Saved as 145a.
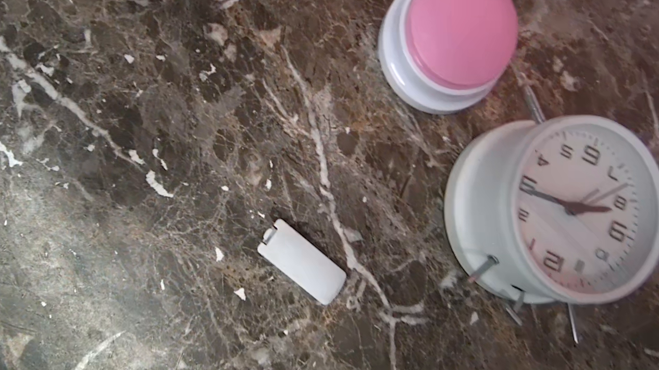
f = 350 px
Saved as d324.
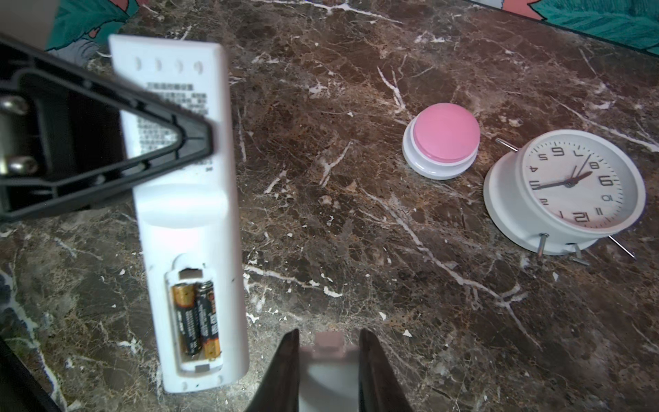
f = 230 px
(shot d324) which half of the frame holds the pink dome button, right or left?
right
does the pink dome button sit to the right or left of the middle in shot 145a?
right
